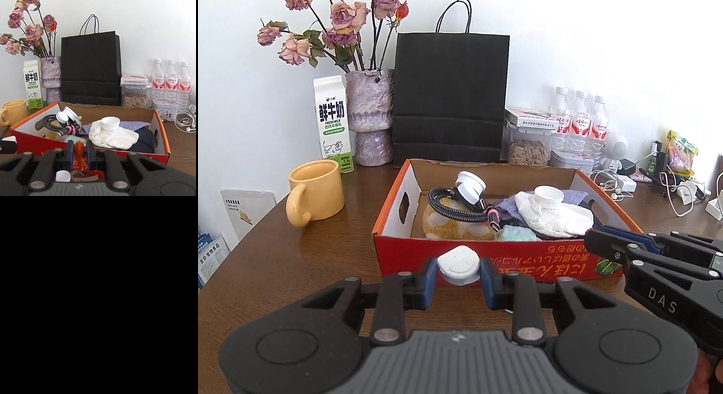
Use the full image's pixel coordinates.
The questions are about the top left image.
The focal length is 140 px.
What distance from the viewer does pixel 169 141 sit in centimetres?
34.7

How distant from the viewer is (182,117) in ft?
1.607

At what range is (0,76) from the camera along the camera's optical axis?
0.900 m

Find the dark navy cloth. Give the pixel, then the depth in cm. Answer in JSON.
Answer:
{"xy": [143, 141], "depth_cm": 27.1}

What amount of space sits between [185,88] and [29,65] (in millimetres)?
698

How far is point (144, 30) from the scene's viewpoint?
55.3 centimetres

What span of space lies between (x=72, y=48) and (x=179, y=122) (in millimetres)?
521

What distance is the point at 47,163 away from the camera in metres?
0.070

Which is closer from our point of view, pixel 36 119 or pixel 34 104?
pixel 36 119

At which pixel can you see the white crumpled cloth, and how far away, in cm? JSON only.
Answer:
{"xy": [114, 137], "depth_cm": 26.1}

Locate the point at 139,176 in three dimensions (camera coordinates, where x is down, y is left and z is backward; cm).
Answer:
(4.0, -2.3, -6.3)

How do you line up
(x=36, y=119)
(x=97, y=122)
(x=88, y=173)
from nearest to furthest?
(x=88, y=173), (x=97, y=122), (x=36, y=119)

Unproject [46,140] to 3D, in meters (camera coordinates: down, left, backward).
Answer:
(0.077, 0.095, -0.237)

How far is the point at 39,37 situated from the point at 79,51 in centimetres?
18.2

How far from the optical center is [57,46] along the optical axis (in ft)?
2.264

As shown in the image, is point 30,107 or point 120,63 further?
point 30,107

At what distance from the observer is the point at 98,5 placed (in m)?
0.580

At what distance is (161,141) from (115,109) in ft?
0.645

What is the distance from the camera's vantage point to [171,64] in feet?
1.734
